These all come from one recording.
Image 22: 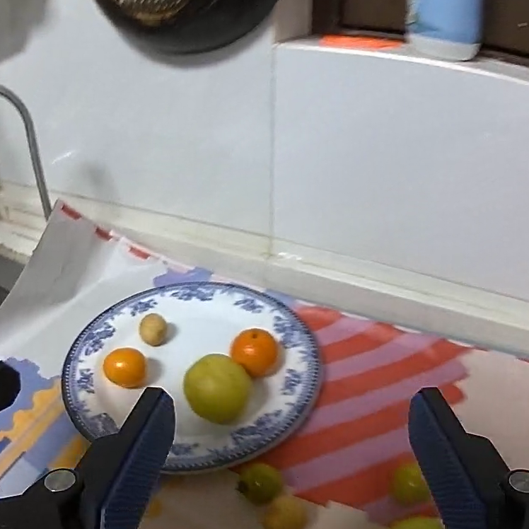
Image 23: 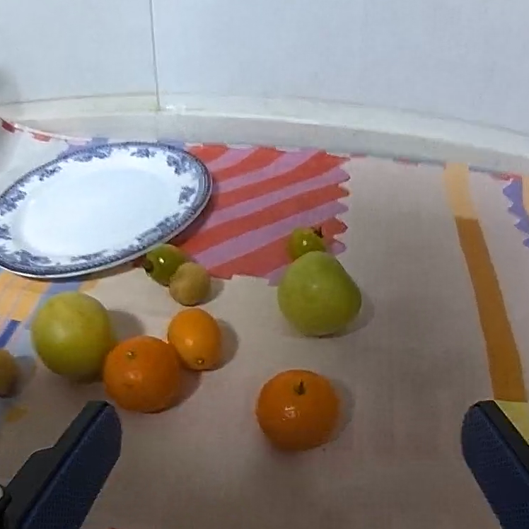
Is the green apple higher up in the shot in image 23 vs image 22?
yes
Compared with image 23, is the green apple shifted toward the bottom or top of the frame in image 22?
bottom
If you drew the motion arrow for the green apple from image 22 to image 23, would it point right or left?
right
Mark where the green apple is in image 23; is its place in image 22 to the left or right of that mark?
left
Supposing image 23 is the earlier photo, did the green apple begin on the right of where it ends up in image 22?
yes
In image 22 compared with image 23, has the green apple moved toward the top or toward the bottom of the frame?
toward the bottom
